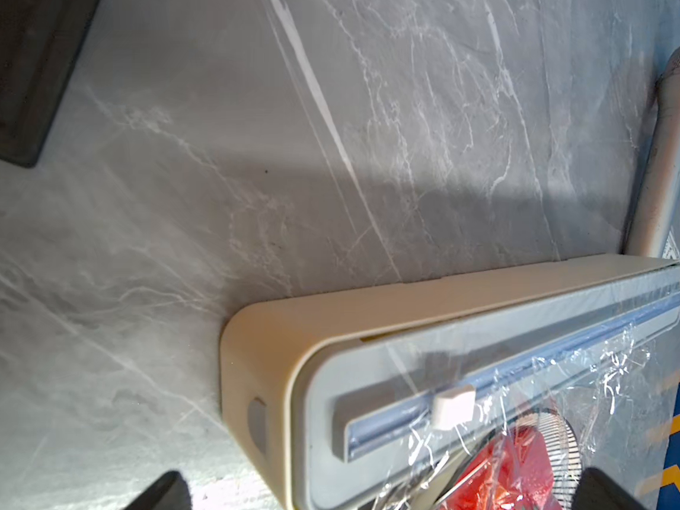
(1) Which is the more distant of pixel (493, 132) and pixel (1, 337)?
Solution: pixel (493, 132)
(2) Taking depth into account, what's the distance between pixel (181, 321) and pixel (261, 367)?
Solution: 4.1 centimetres
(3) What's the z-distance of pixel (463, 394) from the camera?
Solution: 13.2 centimetres
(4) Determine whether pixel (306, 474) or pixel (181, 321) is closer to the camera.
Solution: pixel (306, 474)
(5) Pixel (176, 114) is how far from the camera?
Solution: 14.0 centimetres
